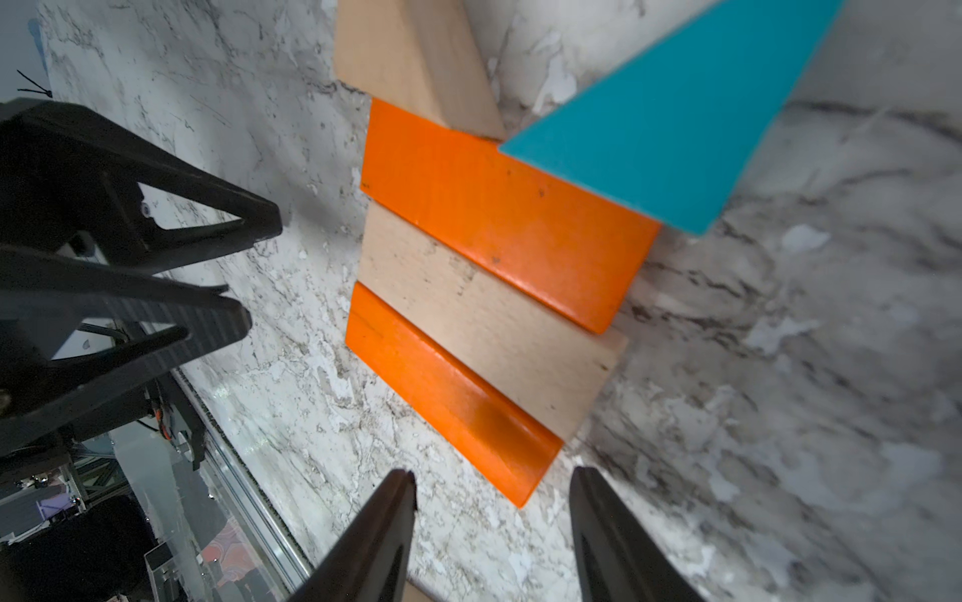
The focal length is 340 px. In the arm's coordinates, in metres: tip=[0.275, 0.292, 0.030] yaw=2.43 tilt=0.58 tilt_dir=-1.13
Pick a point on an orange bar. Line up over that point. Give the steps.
Orange bar: at (509, 446)
Where the gripper would land: (499, 473)
Error right in the picture ≈ 0.003 m
Error up in the picture ≈ 0.010 m
Picture right, in the arm's axes = (cos(yaw), sin(yaw)) = (cos(2.43), sin(2.43)) = (-0.757, 0.653)
Picture up, in the arm's axes = (-sin(yaw), cos(yaw)) = (-0.653, -0.757)
Move = error right × picture right + error up × picture up = 0.003 × (-0.757, 0.653) + 0.010 × (-0.653, -0.757) = (-0.009, -0.006) m
New position = tip + move = (0.275, 0.292) + (-0.009, -0.006) = (0.266, 0.286) m
Distance to move = √((-0.009)² + (-0.006)²) = 0.011 m
Already lined up (within 0.02 m)? 0.011 < 0.02, so yes
